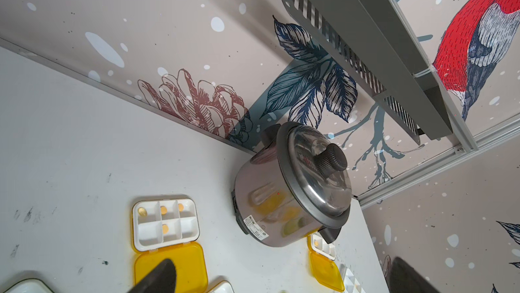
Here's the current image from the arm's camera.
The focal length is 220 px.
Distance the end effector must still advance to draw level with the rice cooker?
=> 213 millimetres ahead.
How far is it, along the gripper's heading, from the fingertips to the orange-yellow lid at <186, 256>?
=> The orange-yellow lid at <186, 256>: 172 millimetres.
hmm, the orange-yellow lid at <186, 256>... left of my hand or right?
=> For the orange-yellow lid at <186, 256>, it's left.
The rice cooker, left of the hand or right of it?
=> Confirmed: right.
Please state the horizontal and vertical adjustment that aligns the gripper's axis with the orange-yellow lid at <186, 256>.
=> Go 147 millimetres left and 219 millimetres down.
